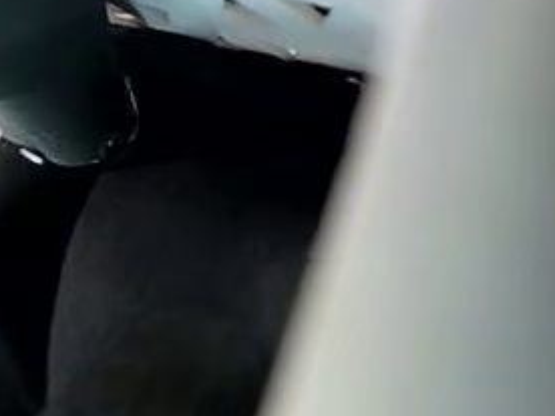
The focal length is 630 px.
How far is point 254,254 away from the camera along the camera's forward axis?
9.0 cm

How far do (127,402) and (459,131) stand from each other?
59 mm

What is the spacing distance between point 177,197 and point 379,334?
42 mm

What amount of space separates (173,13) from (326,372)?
4.6 centimetres

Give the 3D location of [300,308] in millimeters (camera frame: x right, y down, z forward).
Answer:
(3, 13, 84)

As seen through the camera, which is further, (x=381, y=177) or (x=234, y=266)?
(x=234, y=266)

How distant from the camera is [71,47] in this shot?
0.224ft

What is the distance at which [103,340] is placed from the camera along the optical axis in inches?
3.69

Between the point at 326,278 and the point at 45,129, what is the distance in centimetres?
4.0

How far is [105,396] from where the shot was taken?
3.60 inches

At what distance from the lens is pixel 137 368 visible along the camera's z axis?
0.298ft

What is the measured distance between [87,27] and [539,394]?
62mm

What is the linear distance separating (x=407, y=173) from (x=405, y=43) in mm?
13

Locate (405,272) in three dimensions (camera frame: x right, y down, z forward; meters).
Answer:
(0.013, 0.006, 0.064)

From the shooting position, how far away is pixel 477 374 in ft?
0.21

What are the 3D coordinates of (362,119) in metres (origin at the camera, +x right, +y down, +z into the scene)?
(0.011, -0.011, 0.078)

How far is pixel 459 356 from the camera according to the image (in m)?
0.06

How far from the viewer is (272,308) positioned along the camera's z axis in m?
0.09

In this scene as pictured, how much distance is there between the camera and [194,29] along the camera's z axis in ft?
0.26
